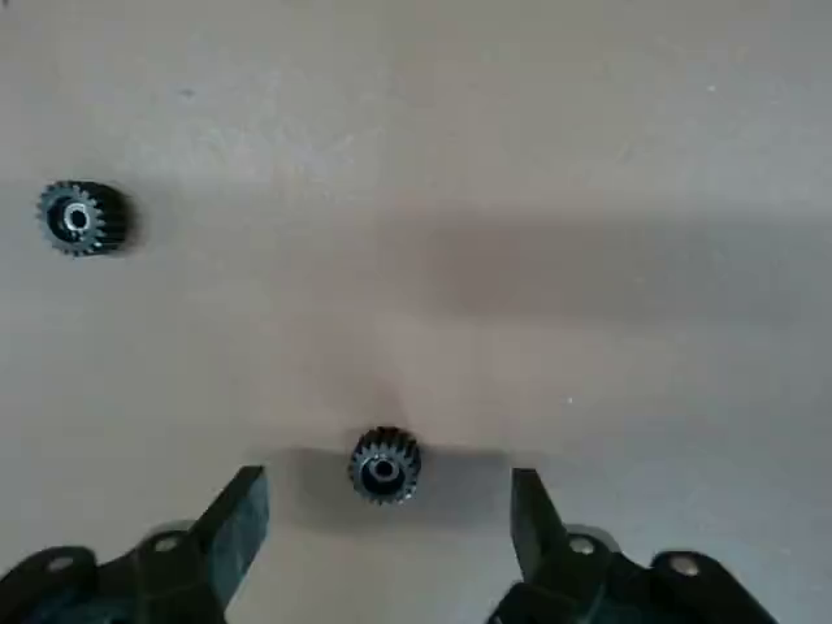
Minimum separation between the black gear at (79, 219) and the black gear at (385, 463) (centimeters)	9.2 centimetres
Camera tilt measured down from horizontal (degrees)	77 deg
